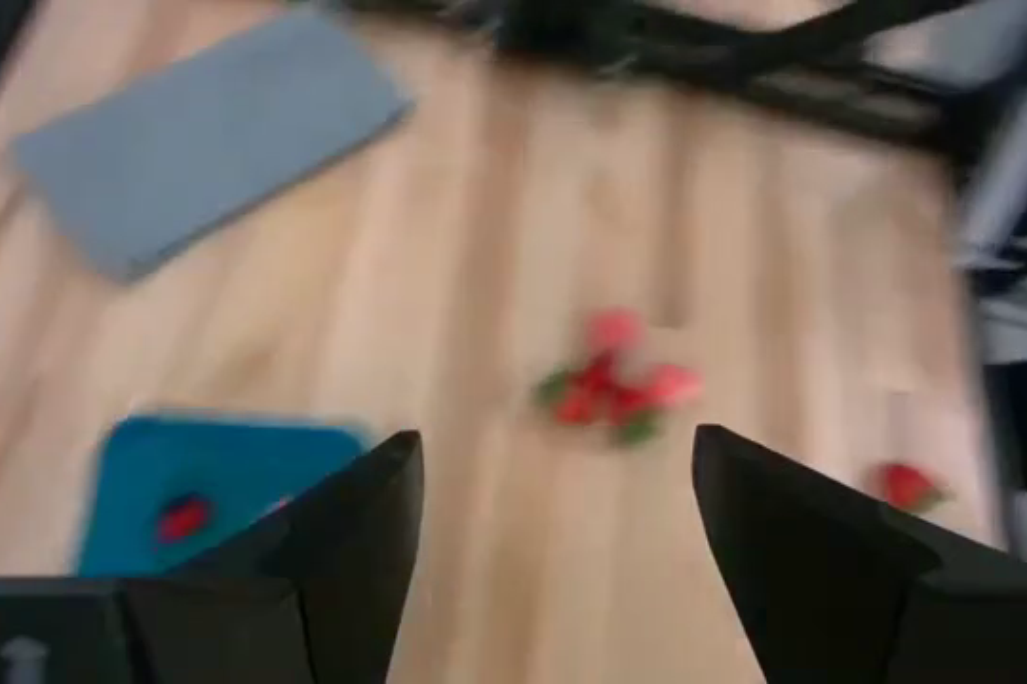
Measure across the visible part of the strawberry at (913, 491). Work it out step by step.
Real span ~ 4.5 cm
Opposite edges: (878, 474), (936, 503)
Span in pixels = sqrt((936 - 878)**2 + (503 - 474)**2) = 65 px
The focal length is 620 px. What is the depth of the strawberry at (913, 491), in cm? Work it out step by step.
Distance = focal length * real span / span in pixels = 620 * 4.5 / 65 = 42.9 cm
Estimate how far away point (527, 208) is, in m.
0.440
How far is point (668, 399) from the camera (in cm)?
40.8
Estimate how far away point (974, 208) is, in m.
0.489
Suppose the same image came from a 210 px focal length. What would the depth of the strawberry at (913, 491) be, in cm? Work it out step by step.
Distance = focal length * real span / span in pixels = 210 * 4.5 / 65 = 14.5 cm
